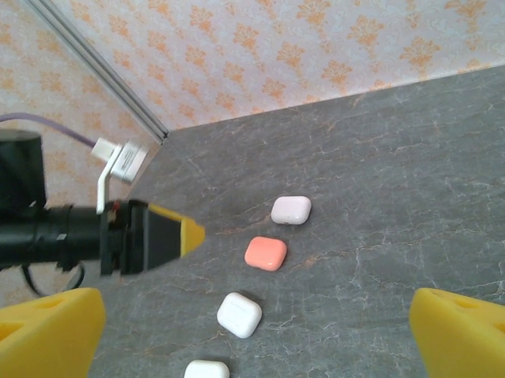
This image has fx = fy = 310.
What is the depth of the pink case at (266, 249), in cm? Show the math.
Physical size ~ 4.3 cm
Opposite edges: (261, 268), (270, 237)
Apparent size = sqrt((270 - 261)**2 + (268 - 237)**2) = 32 px
Depth = focal length * physical size / apparent size = 310 * 4.3 / 32 = 41.7 cm
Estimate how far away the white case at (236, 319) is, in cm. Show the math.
Physical size ~ 4.4 cm
Opposite edges: (230, 331), (248, 298)
Apparent size = sqrt((248 - 230)**2 + (331 - 298)**2) = 38 px
Depth = focal length * physical size / apparent size = 310 * 4.4 / 38 = 35.9 cm
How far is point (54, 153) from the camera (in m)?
0.727
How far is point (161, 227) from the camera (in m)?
0.296
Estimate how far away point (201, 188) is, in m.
0.632
